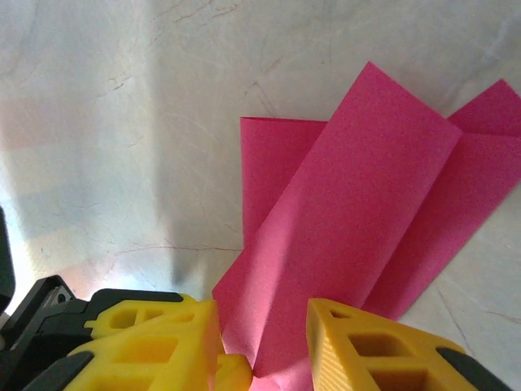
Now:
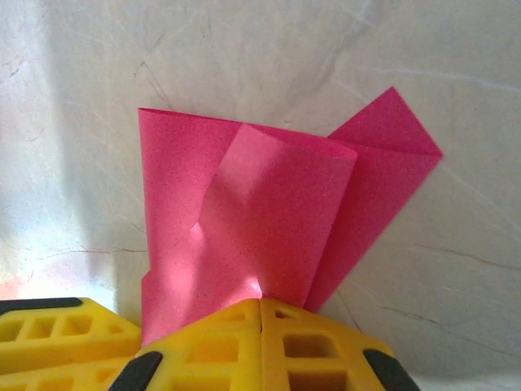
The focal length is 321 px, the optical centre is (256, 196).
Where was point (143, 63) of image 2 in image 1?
[256, 83]
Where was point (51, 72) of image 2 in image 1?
[157, 88]
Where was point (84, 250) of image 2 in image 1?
[171, 246]
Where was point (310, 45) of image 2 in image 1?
[434, 75]
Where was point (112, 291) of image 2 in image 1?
[198, 286]
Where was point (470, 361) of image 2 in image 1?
out of view
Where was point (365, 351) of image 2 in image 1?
on the gripper
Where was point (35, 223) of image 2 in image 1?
[122, 220]
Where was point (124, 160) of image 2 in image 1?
[224, 167]
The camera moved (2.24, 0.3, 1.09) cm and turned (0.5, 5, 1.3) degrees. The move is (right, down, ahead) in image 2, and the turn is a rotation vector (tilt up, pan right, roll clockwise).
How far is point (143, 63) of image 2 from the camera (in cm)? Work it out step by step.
In image 1: (256, 83)
Lens distortion: small
Without the rotation = (256, 83) rotated by (-0.5, -5, -1.3) degrees = (225, 86)
Disparity in x = 225 − 143 = 82 px
Pixels from centre = 225 − 256 = -31 px
Depth = (focal length × move right − pixels from centre × move ahead) / disparity = (321 × 2.24 − (-31) × 1.09) / 82 = (719.04 − (-33.79)) / 82 = 752.83 / 82 = 9.2 cm
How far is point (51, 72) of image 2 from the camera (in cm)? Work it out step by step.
In image 1: (157, 88)
Lens distortion: small
Without the rotation = (157, 88) rotated by (-0.5, -5, -1.3) degrees = (123, 90)
Disparity in x = 123 − 51 = 72 px
Pixels from centre = 123 − 256 = -133 px
Depth = (focal length × move right − pixels from centre × move ahead) / disparity = (321 × 2.24 − (-133) × 1.09) / 72 = (719.04 − (-144.97)) / 72 = 864.01 / 72 = 12.0 cm
